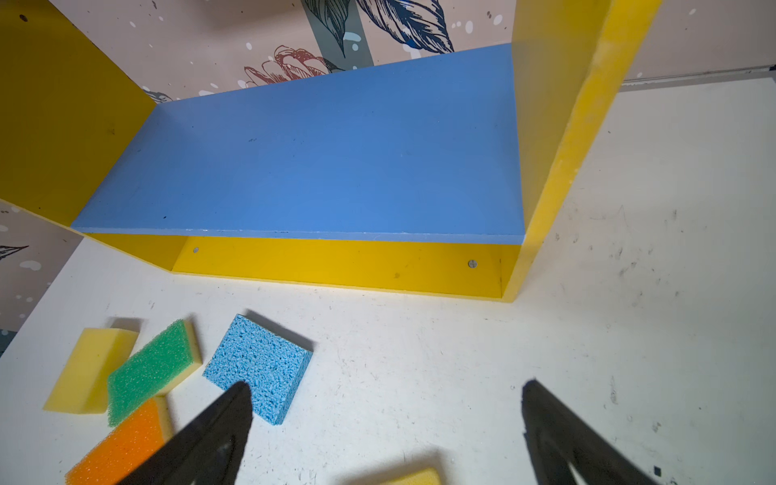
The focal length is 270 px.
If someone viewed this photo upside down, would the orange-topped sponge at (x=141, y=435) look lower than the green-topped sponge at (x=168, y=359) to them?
no
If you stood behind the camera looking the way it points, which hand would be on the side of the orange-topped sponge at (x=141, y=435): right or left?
left
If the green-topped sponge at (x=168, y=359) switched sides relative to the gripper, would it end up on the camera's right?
yes
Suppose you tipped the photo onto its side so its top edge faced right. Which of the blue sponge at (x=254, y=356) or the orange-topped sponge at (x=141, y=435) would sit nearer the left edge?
the orange-topped sponge
